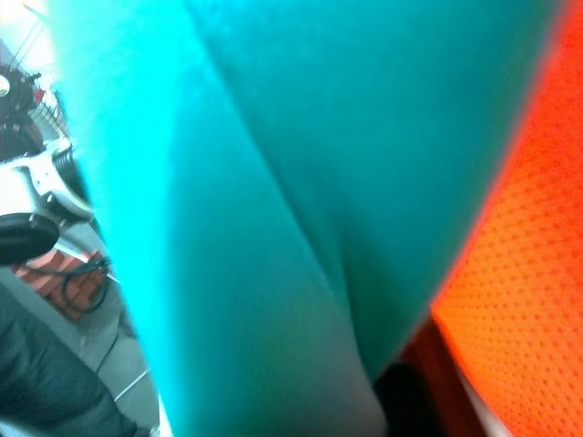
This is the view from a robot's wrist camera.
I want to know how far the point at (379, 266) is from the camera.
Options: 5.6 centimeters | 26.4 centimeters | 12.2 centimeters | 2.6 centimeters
5.6 centimeters
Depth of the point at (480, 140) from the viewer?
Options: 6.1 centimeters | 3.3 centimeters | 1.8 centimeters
6.1 centimeters
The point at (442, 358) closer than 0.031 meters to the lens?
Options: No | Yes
No
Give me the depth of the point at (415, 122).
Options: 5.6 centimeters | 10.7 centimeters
5.6 centimeters
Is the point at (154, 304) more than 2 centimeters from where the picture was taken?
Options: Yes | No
Yes
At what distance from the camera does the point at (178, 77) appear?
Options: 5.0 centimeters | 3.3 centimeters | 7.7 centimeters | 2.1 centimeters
5.0 centimeters
